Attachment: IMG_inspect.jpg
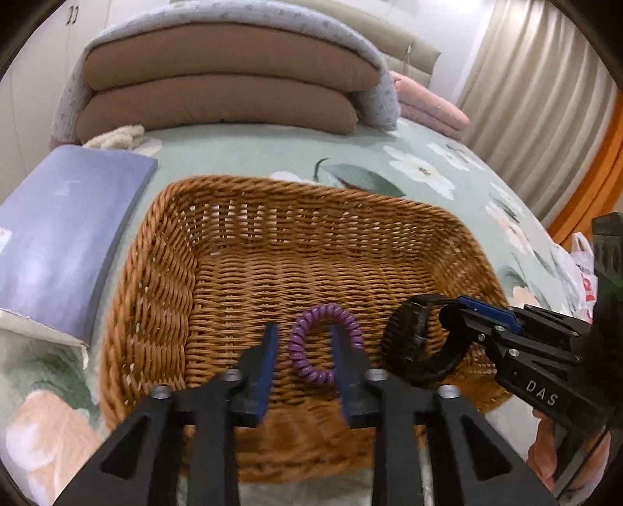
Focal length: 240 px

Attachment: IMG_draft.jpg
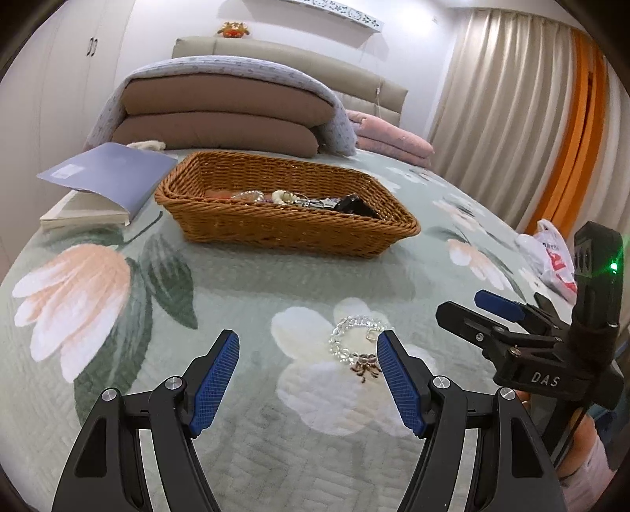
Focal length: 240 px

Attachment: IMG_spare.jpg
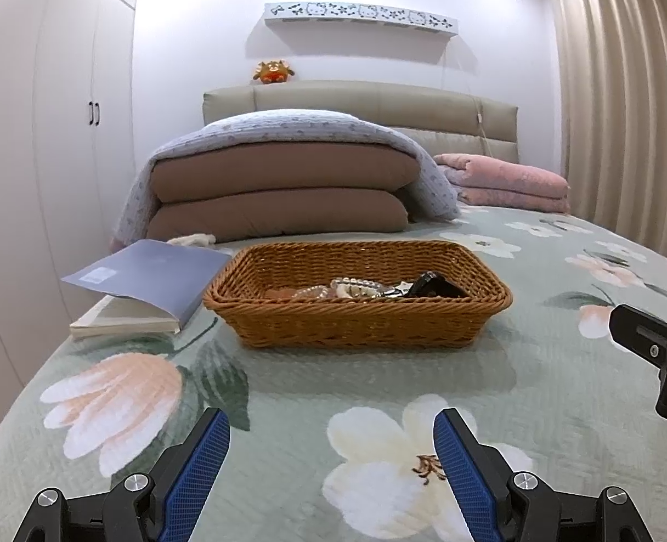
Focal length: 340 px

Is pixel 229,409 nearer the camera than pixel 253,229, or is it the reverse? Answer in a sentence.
The closer one is pixel 229,409.
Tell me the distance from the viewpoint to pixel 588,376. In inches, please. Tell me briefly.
Somewhere near 10.1 inches.
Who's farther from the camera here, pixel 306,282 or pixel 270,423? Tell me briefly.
Pixel 306,282.
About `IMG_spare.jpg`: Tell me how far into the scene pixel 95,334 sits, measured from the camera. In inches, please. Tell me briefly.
Estimated at 14.0 inches.
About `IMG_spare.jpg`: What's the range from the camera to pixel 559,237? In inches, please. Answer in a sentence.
It's 34.2 inches away.
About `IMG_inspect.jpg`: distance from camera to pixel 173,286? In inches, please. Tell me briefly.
About 5.5 inches from the camera.
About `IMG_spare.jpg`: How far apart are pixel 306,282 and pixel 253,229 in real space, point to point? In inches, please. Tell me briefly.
About 13.8 inches.
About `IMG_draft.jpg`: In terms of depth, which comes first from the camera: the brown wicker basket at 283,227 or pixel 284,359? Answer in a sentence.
Pixel 284,359 is nearer.
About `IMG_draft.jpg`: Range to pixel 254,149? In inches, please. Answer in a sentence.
I'd estimate 24.7 inches.
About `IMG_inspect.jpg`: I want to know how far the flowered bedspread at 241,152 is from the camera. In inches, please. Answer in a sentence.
It's about 13.1 inches away.
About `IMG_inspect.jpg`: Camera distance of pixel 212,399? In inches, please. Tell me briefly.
Depth: 2.4 inches.
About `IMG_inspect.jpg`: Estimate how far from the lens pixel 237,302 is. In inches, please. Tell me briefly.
6.6 inches from the camera.
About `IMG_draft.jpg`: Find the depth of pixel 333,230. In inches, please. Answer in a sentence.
Its depth is about 9.5 inches.
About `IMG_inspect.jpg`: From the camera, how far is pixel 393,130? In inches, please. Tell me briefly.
Approximately 23.9 inches.
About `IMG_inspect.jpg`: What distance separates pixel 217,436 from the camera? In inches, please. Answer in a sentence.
It's 1.9 inches away.
